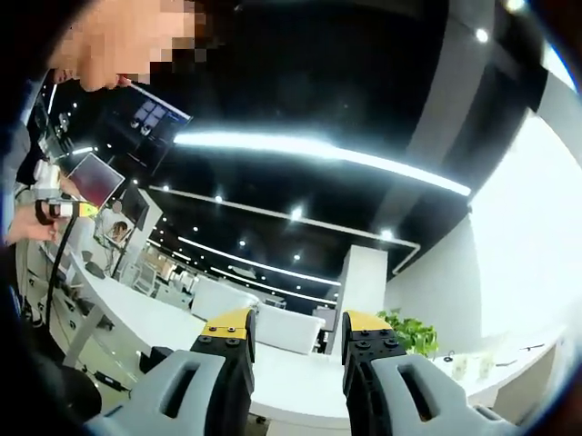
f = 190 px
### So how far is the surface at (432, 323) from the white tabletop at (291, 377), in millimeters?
2802 millimeters

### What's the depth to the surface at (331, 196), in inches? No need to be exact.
120 inches

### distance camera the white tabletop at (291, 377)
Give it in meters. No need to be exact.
0.38 meters

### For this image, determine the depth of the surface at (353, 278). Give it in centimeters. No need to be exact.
311 centimeters

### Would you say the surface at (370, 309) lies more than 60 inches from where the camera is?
yes

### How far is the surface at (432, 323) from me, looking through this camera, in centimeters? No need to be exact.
203 centimeters

